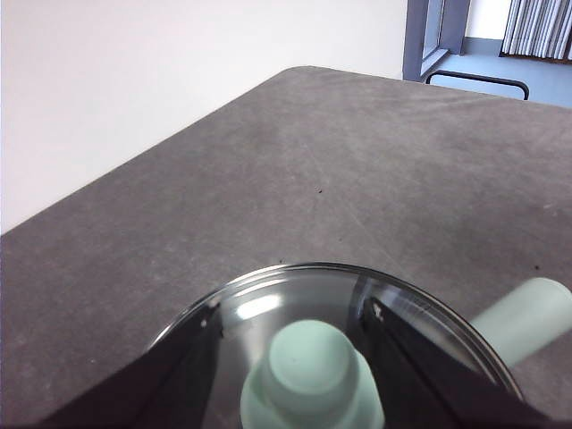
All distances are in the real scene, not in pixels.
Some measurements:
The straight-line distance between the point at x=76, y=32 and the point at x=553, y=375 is 0.591 metres.
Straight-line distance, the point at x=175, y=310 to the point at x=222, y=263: 0.069 metres.
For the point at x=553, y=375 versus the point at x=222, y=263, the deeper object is the point at x=222, y=263.
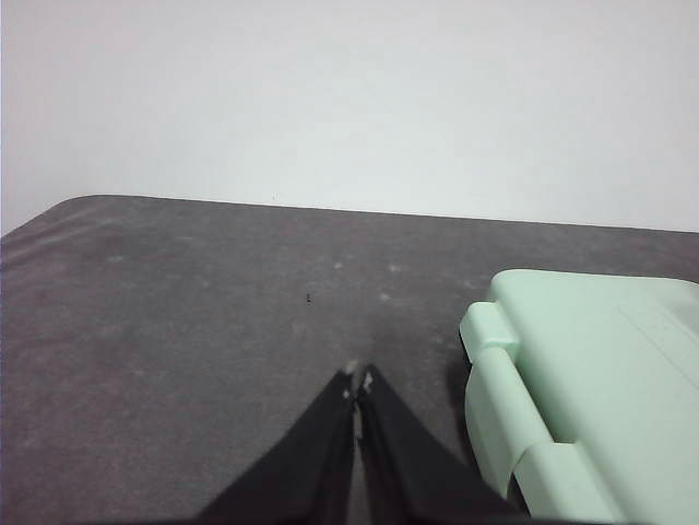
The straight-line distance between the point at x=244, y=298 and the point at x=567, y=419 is 0.317 metres.
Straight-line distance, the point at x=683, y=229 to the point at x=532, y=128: 0.303 metres.
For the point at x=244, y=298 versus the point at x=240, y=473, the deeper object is the point at x=244, y=298.
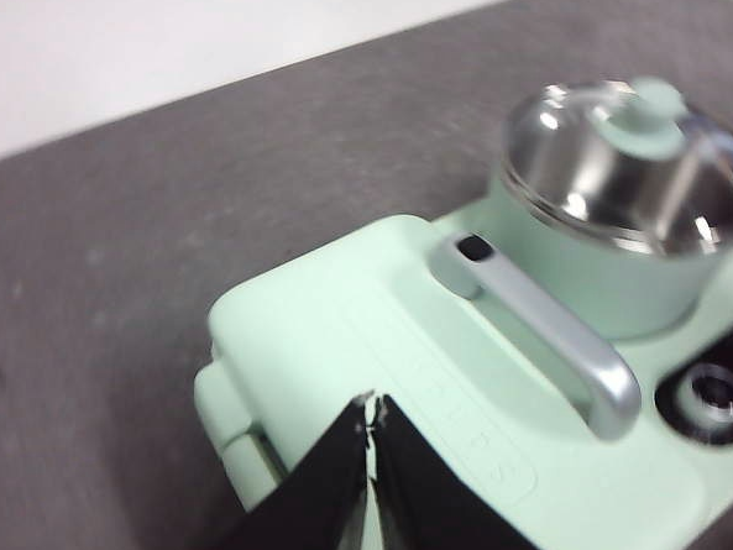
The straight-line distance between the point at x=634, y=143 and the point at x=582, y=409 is 0.155 metres.
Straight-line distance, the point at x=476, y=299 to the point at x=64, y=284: 0.345 metres.
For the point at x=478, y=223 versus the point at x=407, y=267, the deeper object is the point at x=478, y=223.
